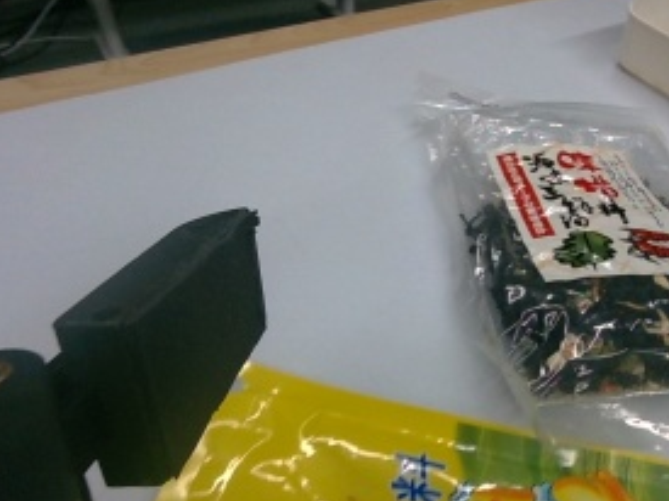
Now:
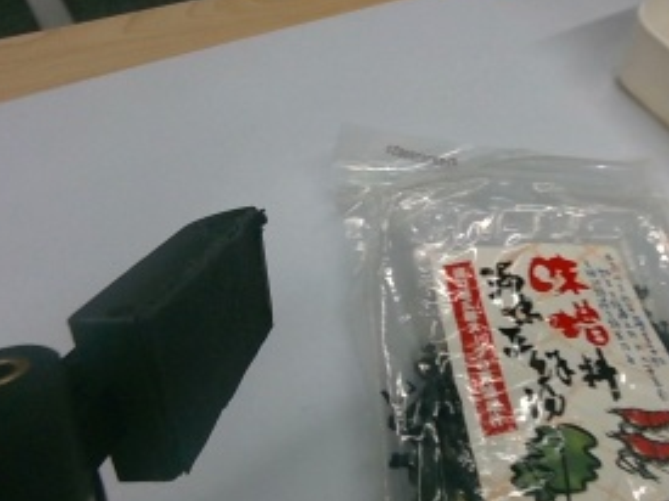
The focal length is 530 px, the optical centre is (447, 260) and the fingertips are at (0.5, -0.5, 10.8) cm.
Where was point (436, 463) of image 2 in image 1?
[501, 249]
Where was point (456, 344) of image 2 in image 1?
[508, 193]
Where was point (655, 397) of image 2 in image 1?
[654, 225]
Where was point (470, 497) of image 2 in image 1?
[525, 265]
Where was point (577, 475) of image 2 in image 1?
[600, 254]
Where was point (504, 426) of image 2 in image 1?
[546, 233]
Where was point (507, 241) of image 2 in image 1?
[541, 144]
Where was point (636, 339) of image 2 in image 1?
[639, 197]
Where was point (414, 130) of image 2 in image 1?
[469, 84]
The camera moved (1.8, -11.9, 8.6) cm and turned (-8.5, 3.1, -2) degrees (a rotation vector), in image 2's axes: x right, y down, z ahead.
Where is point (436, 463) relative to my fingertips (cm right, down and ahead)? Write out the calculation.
Same point in image 1: (501, 249)
Lens distortion: small
Without the rotation = (501, 249) rotated by (8.5, -3.1, 2) degrees = (474, 171)
Shift in y = 171 − 463 = -292 px
Pixels from centre = 171 − 260 = -89 px
Depth = (focal length × move down − pixels from centre × move ahead) ÷ shift = (530 × (-11.9) − (-89) × 8.6) ÷ (-292) = (-6307 − (-765.4)) ÷ (-292) = -5541.6 ÷ (-292) = 19.0 cm
Right of the camera = (x − centre x) × depth ÷ focal length = (436 − 447) × 19.0 ÷ 530 = -0.4 cm
Down from the camera = (y − centre y) × depth ÷ focal length = (463 − 260) × 19.0 ÷ 530 = 7.3 cm
From the fingertips = (right, down, depth) − fingertips = (-0.4, 7.3, 19.0) − (0.5, -0.5, 10.8) = (-0.9, 7.8, 8.2) cm
Between the fingers? no
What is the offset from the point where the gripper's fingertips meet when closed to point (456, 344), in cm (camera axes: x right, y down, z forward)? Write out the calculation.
Same point in image 1: (508, 193)
Lens distortion: small
Without the rotation = (508, 193) rotated by (8.5, -3.1, 2) degrees = (484, 113)
Shift in y = 113 − 344 = -231 px
Pixels from centre = 113 − 260 = -147 px
Depth = (focal length × move down − pixels from centre × move ahead) ÷ shift = (530 × (-11.9) − (-147) × 8.6) ÷ (-231) = (-6307 − (-1264.2)) ÷ (-231) = -5042.8 ÷ (-231) = 21.8 cm
Right of the camera = (x − centre x) × depth ÷ focal length = (456 − 447) × 21.8 ÷ 530 = 0.4 cm
Down from the camera = (y − centre y) × depth ÷ focal length = (344 − 260) × 21.8 ÷ 530 = 3.5 cm
From the fingertips = (right, down, depth) − fingertips = (0.4, 3.5, 21.8) − (0.5, -0.5, 10.8) = (-0.1, 4.0, 11.0) cm
Between the fingers? no
